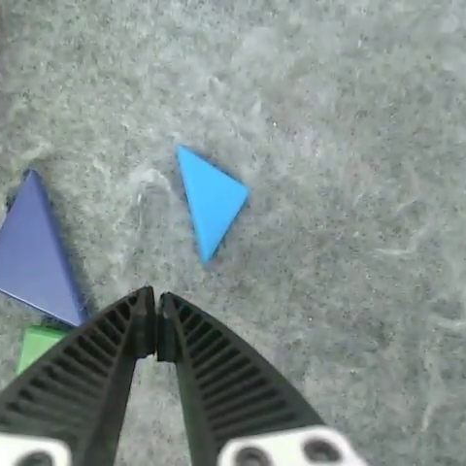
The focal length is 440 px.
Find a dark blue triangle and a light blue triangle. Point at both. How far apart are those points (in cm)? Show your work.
Dark blue triangle: pixel (35, 252), depth ≈ 17.0 cm
Light blue triangle: pixel (211, 199), depth ≈ 17.5 cm
Difference across the image ≈ 7.1 cm
Depth difference = 17.5 - 17.0 = 0.5 cm
Distance = √(difference across the image² + depth difference²) = √(7.1² + 0.5²) = 7.1 cm
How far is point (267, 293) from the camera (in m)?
0.18
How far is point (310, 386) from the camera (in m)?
0.18
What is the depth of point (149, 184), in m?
0.18
